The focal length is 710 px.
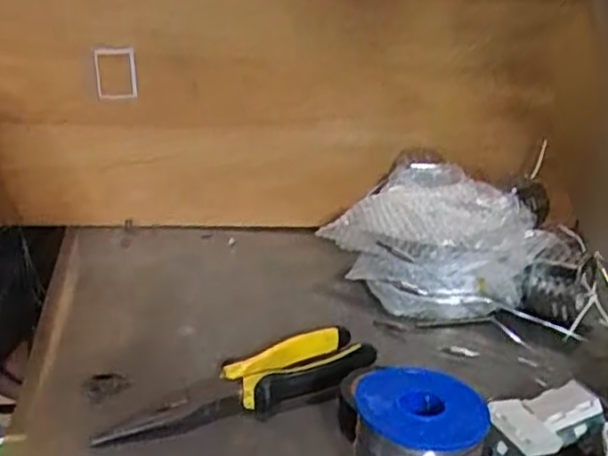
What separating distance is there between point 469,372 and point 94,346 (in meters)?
0.269

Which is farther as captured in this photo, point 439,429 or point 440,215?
point 440,215

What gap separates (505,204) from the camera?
659 millimetres

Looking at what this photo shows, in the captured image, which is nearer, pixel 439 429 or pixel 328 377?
pixel 439 429

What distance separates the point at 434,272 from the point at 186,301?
0.660ft

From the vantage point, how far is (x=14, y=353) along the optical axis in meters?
1.101

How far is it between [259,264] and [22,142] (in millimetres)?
247

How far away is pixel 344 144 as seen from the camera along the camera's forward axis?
75.2 centimetres

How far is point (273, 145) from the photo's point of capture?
66.0 centimetres

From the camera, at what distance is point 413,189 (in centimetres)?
67.7

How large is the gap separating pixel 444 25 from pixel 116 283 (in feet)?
1.323

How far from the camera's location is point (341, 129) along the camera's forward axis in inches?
29.26

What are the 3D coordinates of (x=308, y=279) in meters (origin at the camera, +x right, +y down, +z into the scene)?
(0.004, 0.046, 0.634)

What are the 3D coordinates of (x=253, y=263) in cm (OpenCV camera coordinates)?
(-4.7, 3.2, 65.5)

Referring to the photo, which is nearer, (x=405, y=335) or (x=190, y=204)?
(x=405, y=335)

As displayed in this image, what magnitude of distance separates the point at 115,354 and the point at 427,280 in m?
0.255

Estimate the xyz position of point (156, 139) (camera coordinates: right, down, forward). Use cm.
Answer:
(-13.7, -8.2, 65.5)

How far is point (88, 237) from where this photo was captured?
659 mm

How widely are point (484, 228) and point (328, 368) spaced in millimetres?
198

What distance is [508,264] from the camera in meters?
0.577

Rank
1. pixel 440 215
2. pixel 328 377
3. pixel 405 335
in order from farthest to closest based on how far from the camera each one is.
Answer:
pixel 440 215
pixel 405 335
pixel 328 377

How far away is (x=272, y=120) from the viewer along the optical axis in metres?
0.679

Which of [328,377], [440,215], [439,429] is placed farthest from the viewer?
[440,215]
